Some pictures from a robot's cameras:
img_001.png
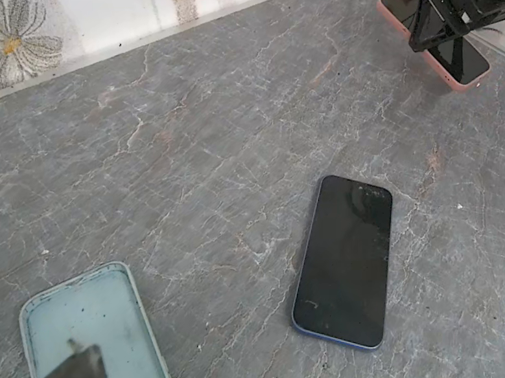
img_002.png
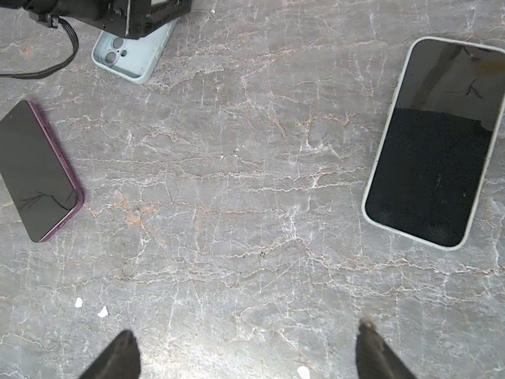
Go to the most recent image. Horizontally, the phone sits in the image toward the right.
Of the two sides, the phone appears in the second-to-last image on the right.
